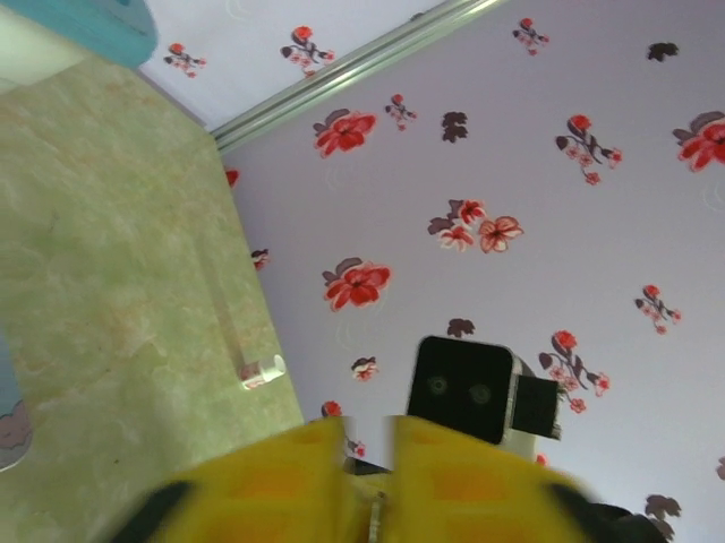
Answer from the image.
**Question:** Tell me whether the surface at (366, 259) is closer to the camera than the surface at (141, 163). (Y/N)
**Answer:** N

**Question:** Estimate the camera's range to the surface at (495, 422). Roughly is fine.
**Answer:** 17 cm

**Question:** Need depth of the surface at (719, 167) from the camera. Roughly is fine.
**Answer:** 63 cm

**Question:** how far is it the surface at (366, 259) to the surface at (141, 163)
Roughly is fine.
**Answer:** 36 cm

**Question:** quick check: the surface at (512, 367) or the surface at (329, 66) closer to cam?
**Answer:** The surface at (512, 367)

**Question:** From the camera, how far is the surface at (182, 80)? Roughly is fine.
**Answer:** 70 cm

